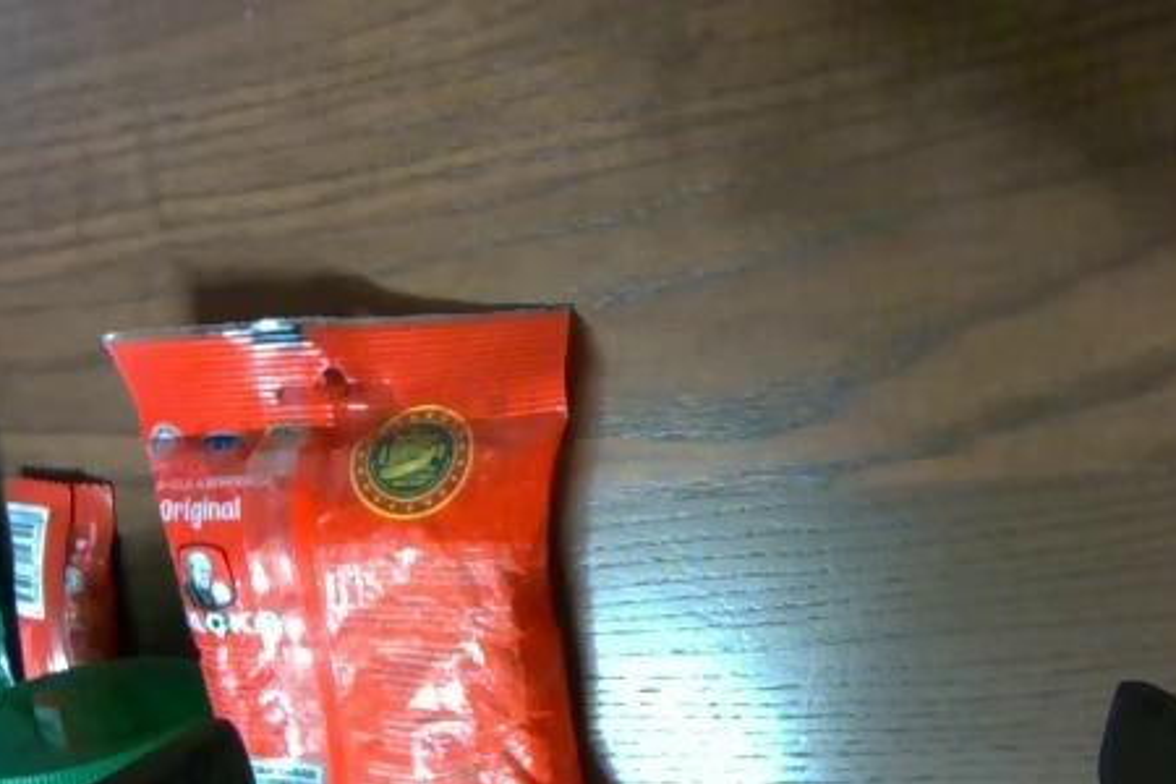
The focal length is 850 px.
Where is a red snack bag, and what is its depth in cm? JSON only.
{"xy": [61, 510], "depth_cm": 24.1}
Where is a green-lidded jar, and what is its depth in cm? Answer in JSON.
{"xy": [61, 730], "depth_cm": 20.9}
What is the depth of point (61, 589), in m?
0.24
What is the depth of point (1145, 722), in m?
0.09
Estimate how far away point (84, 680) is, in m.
0.23
